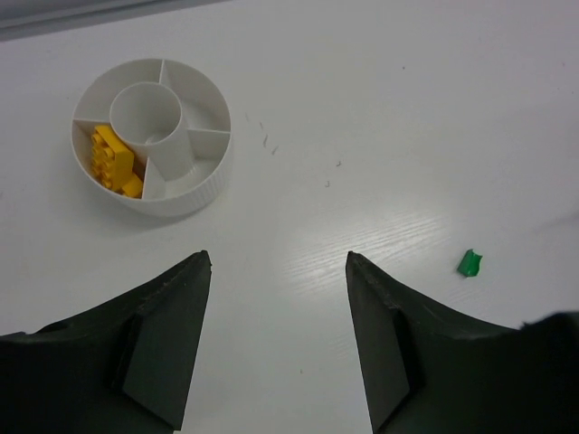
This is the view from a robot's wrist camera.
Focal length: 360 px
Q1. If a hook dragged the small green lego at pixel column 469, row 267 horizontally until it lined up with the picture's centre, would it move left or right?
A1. left

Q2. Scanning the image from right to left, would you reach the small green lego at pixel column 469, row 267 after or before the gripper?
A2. before

